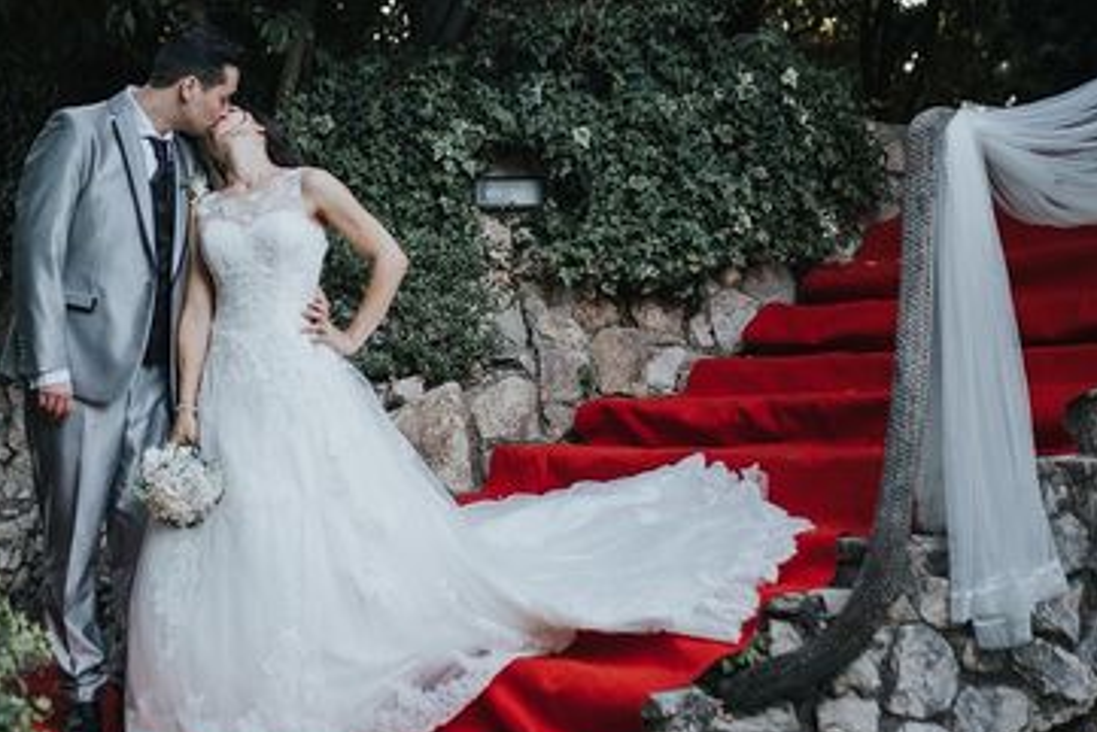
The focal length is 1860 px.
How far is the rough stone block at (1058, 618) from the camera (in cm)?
501.6
